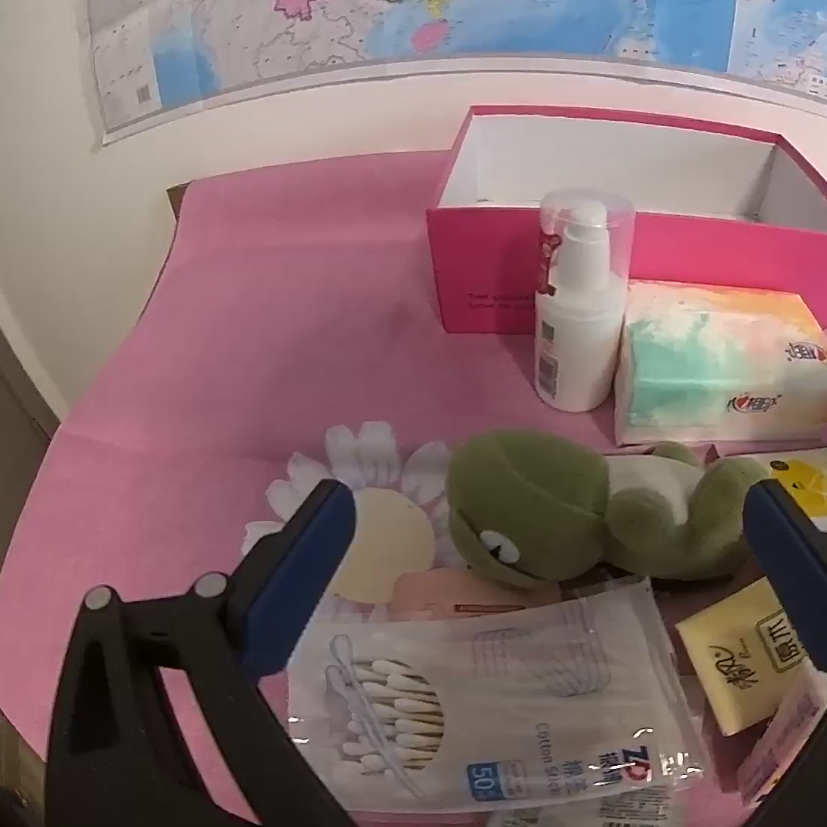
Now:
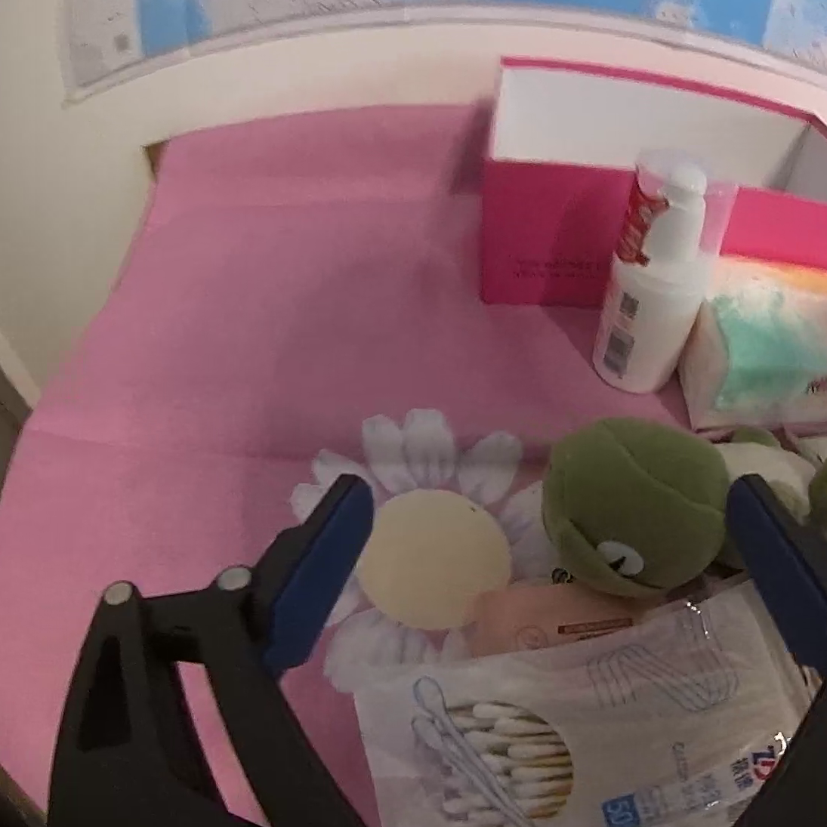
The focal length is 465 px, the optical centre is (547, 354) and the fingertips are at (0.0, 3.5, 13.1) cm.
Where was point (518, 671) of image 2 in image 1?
[413, 637]
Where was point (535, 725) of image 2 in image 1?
[419, 684]
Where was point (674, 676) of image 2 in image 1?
[549, 661]
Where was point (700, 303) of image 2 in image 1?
[619, 328]
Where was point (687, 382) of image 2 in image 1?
[616, 401]
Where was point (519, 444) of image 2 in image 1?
[449, 452]
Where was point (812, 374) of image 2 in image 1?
[729, 393]
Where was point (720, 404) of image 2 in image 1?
[634, 420]
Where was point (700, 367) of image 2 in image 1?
[621, 386]
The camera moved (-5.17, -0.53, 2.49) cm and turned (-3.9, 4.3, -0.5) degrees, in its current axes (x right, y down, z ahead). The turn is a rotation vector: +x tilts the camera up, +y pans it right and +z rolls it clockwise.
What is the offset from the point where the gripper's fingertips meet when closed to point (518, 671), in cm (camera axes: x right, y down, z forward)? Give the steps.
Same point in image 1: (413, 637)
Lens distortion: too large to triangulate
Estimated depth ≈ 12.2 cm
Right of the camera ≈ -0.9 cm
Down from the camera ≈ 10.0 cm
From the fingertips = (right, down, depth) - fingertips = (-0.9, 10.0, 12.2) - (0.0, 3.5, 13.1) = (-0.9, 6.5, -0.9) cm
Would closing now pinch that exact spot? no
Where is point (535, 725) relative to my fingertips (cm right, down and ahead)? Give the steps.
Same point in image 1: (419, 684)
Lens distortion: too large to triangulate
Estimated depth ≈ 10.7 cm
Right of the camera ≈ -0.4 cm
Down from the camera ≈ 11.2 cm
From the fingertips = (right, down, depth) - fingertips = (-0.4, 11.2, 10.7) - (0.0, 3.5, 13.1) = (-0.4, 7.7, -2.4) cm
Would closing now pinch that exact spot? no
